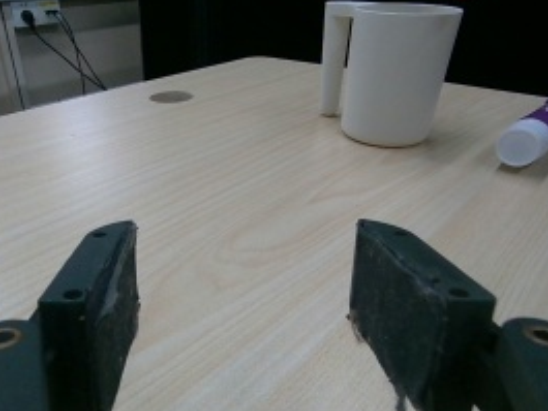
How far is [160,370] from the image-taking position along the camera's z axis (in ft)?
0.521

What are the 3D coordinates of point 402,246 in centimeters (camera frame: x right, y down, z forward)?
(2.5, 0.8, 9.3)

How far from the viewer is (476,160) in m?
0.357

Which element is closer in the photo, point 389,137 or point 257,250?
point 257,250

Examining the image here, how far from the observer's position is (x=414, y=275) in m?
0.083

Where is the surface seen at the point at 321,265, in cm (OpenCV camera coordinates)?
(2.3, 3.0, 22.6)

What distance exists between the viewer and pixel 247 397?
0.153 metres

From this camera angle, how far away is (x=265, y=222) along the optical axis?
259 mm

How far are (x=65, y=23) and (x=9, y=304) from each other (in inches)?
62.78

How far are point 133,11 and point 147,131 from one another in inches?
61.04

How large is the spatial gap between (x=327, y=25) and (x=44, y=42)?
142.6 centimetres

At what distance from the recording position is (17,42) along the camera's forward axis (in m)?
1.411

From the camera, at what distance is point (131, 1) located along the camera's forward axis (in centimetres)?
168.8

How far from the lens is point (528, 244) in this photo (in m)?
0.255

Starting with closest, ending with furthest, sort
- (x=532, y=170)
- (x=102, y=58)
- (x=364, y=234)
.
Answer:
(x=364, y=234), (x=532, y=170), (x=102, y=58)

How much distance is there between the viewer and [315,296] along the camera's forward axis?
20.4 centimetres

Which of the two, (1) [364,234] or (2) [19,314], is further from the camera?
(2) [19,314]

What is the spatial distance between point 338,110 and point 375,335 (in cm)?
35.6

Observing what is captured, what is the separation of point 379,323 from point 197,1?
1454 millimetres

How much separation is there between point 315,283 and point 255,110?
0.907 feet

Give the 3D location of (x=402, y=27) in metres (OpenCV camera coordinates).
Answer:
(0.085, -0.120, 0.321)

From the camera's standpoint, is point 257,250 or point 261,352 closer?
point 261,352

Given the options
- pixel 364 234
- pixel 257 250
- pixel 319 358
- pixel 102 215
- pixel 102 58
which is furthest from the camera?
pixel 102 58
